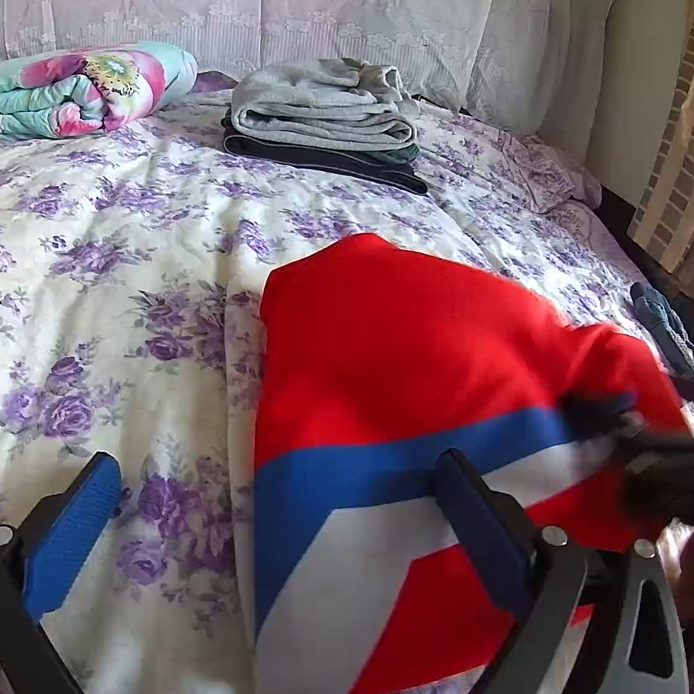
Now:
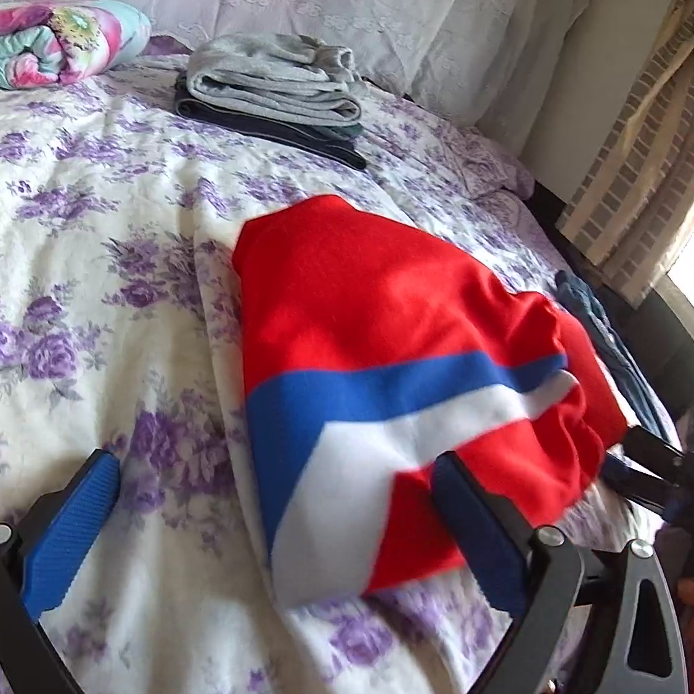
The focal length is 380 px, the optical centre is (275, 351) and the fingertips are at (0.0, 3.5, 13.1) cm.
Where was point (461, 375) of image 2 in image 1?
[509, 440]
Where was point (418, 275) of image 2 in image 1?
[464, 321]
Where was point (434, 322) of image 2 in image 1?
[482, 377]
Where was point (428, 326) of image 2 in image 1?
[474, 382]
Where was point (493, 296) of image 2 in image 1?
[551, 337]
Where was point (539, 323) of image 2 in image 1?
[601, 363]
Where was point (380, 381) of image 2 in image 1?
[410, 454]
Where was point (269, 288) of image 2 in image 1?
[290, 347]
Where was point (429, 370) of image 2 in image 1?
[473, 435]
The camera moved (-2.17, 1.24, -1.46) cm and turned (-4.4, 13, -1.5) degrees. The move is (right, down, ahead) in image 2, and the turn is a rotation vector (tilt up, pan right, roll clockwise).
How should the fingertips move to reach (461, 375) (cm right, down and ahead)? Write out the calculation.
Match in image 1: (509, 440)
Lens distortion: too large to triangulate
Estimated depth ≈ 14.1 cm
Right of the camera ≈ 7.6 cm
Down from the camera ≈ 1.0 cm
From the fingertips = (right, down, depth) − fingertips = (7.6, 1.0, 14.1) − (0.0, 3.5, 13.1) = (7.6, -2.5, 1.0) cm
Would the fingertips close on that exact spot? no
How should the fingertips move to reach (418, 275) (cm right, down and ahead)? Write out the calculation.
Match in image 1: (464, 321)
Lens distortion: too large to triangulate
Estimated depth ≈ 15.9 cm
Right of the camera ≈ 6.4 cm
Down from the camera ≈ -3.4 cm
From the fingertips = (right, down, depth) − fingertips = (6.4, -3.4, 15.9) − (0.0, 3.5, 13.1) = (6.4, -6.9, 2.8) cm
Would the fingertips close on that exact spot? no
